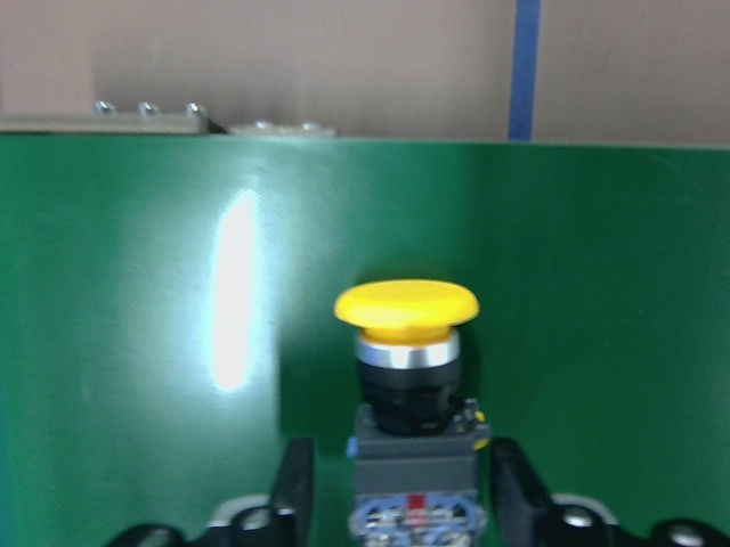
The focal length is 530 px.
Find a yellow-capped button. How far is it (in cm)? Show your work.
Position in the image: (406, 312)
Opposite edges: (334, 312), (477, 312)
Apparent size = 477 - 334 = 143 px
True size ≈ 4.2 cm
Depth = focal length · true size / apparent size = 530 · 4.2 / 143 = 15.6 cm
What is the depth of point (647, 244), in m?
0.166
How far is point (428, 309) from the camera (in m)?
0.148
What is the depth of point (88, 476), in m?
0.175
